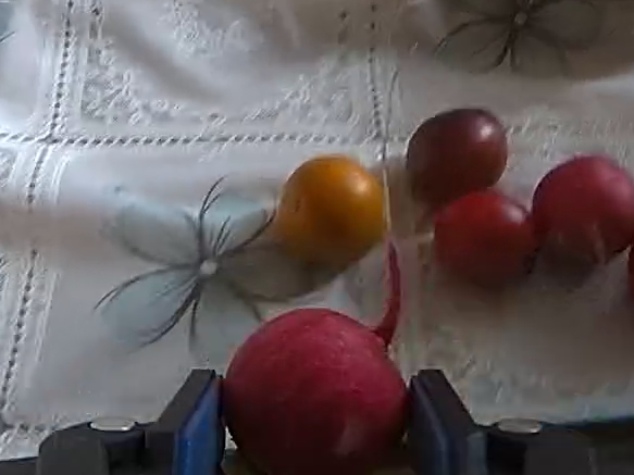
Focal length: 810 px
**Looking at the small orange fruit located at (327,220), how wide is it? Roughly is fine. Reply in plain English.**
From the image, the width of the small orange fruit located at (327,220) is estimated at 0.04 meters.

